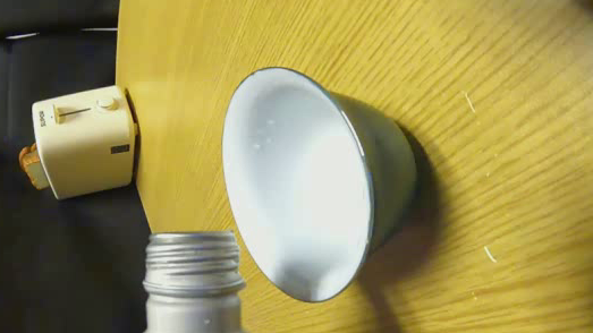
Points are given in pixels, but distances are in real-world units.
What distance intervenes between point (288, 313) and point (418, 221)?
14.6 centimetres

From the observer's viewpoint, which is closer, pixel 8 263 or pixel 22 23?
pixel 8 263

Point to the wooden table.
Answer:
(533, 186)

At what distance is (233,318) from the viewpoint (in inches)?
3.52

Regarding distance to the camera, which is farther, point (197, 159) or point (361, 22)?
point (197, 159)

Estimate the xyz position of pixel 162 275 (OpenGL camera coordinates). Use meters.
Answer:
(-0.035, -0.032, -0.087)

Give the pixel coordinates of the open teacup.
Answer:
(312, 179)

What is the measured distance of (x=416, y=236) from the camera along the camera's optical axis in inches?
5.52

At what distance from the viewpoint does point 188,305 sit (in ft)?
0.275

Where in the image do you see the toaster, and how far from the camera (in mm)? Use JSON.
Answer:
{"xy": [84, 143], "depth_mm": 498}

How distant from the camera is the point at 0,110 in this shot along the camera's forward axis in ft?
1.966

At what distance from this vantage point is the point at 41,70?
2.251 feet

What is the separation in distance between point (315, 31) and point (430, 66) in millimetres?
68

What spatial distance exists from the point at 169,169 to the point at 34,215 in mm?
306

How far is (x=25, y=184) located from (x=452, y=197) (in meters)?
0.700

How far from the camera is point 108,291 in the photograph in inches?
19.02

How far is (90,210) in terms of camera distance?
22.93 inches

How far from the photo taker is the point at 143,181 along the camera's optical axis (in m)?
0.607

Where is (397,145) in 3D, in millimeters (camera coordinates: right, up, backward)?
(34, 9, -119)

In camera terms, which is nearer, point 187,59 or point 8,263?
point 187,59
